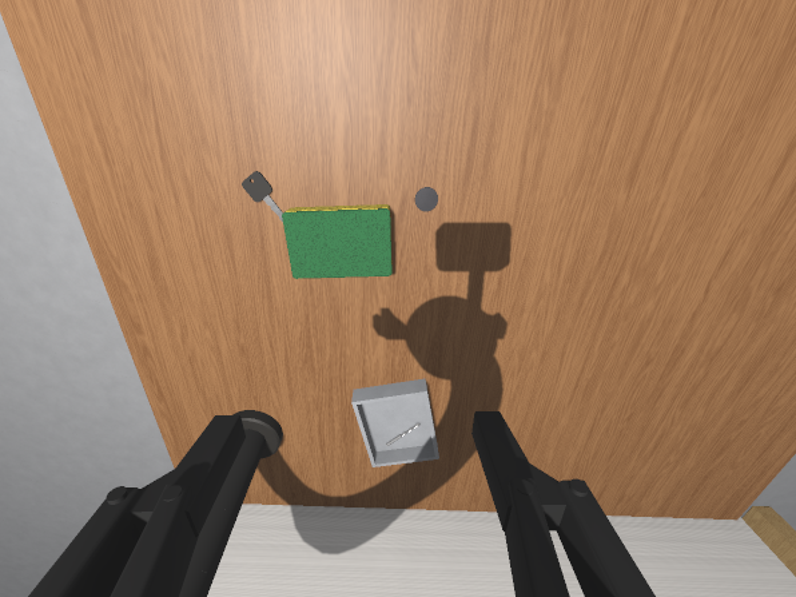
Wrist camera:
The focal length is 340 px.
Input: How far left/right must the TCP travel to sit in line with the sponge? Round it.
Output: About 4 cm left, I think.
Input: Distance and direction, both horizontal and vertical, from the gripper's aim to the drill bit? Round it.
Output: Slide 4 cm right and 31 cm down.
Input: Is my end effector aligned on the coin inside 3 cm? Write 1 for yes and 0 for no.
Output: 0
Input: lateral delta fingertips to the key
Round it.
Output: Around 12 cm left.
